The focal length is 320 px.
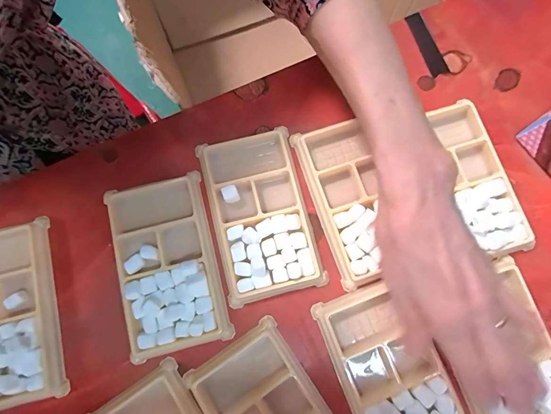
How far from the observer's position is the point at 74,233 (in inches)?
10.43

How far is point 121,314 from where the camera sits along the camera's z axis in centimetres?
25.2

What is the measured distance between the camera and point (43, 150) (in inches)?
13.60

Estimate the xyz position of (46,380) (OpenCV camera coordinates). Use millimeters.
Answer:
(-167, 126, 235)

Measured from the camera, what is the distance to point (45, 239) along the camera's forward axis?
0.262 meters

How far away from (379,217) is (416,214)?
0.023m

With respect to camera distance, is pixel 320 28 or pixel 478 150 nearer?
pixel 320 28

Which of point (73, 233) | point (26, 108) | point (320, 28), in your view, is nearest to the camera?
point (320, 28)

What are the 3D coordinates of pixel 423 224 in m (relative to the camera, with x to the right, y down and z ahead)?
(0.091, 0.011, 0.199)

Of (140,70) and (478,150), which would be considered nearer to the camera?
(478,150)

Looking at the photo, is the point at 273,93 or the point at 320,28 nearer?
the point at 320,28

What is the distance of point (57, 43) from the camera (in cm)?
38.0

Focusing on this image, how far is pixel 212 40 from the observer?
2.384 feet

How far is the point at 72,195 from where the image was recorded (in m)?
0.273

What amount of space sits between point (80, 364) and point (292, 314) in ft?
0.547

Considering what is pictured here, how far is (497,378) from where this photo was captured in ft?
0.667

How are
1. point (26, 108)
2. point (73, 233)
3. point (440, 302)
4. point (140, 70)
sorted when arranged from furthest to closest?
1. point (140, 70)
2. point (26, 108)
3. point (73, 233)
4. point (440, 302)

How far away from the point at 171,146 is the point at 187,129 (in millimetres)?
21

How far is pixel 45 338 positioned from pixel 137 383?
7.7 centimetres

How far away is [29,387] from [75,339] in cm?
4.0

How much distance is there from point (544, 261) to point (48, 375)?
39.9cm

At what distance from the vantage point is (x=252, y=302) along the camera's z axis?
0.258m

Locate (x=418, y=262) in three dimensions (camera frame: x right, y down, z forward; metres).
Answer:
(0.087, 0.033, 0.195)
